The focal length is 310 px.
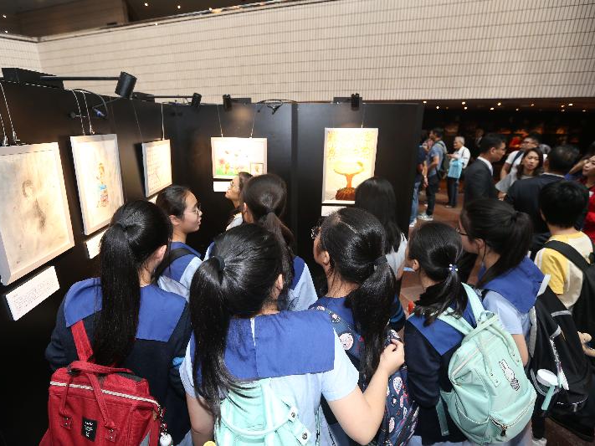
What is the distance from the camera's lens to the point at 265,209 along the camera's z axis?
230 cm

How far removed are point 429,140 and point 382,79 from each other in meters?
2.95

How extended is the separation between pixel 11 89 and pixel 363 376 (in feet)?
7.77

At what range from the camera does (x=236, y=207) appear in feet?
13.1

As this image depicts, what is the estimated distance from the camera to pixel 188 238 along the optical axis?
4691mm

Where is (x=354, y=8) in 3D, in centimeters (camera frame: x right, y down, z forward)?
(109, -412, 601)

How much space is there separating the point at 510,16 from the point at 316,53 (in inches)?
135

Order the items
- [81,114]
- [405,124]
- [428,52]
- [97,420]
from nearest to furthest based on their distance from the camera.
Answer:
1. [97,420]
2. [81,114]
3. [405,124]
4. [428,52]

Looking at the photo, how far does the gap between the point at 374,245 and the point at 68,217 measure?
2.02 metres

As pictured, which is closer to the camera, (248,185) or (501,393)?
(501,393)

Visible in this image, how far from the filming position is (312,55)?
6.51 metres

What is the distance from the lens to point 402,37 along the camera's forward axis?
19.7ft

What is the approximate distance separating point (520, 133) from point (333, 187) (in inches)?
391

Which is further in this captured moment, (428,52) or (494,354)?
(428,52)

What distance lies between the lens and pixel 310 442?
978mm

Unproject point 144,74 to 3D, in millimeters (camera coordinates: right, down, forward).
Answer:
(-3733, -3605, 7442)

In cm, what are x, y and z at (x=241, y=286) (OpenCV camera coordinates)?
(-17, 19, 92)

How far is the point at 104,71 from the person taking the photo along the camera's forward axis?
7.65 meters

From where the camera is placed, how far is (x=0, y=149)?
1.52 metres

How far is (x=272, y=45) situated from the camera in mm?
6619

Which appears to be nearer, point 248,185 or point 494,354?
point 494,354

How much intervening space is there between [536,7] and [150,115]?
6520mm

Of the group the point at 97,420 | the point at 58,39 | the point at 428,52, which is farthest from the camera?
the point at 58,39
